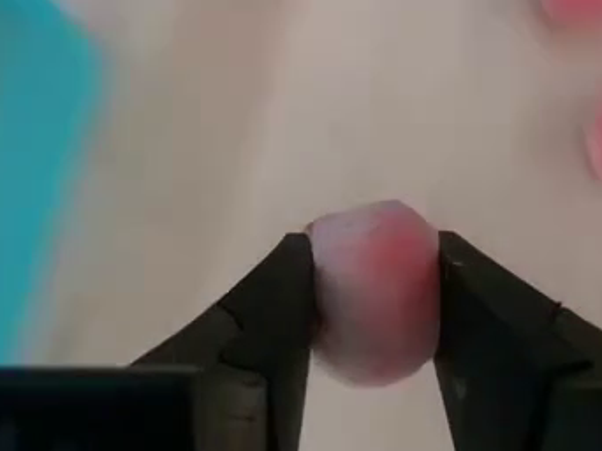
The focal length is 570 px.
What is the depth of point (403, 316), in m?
0.09
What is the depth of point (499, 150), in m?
0.21
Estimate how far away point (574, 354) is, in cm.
6.3
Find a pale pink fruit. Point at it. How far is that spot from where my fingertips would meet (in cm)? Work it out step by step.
Where the fingertips would meet: pixel (371, 265), depth ≈ 11.0 cm
Pale pink fruit: pixel (370, 289), depth ≈ 8.9 cm
Ahead = object depth − fingertip depth = 8.9 − 11.0 = -2.1 cm
Right of the fingertips ≈ -0.2 cm
Down from the fingertips ≈ 0.0 cm
Distance = √(ahead² + right² + down²) = √((-2.1)² + (-0.2)² + 0.0²) = 2.1 cm
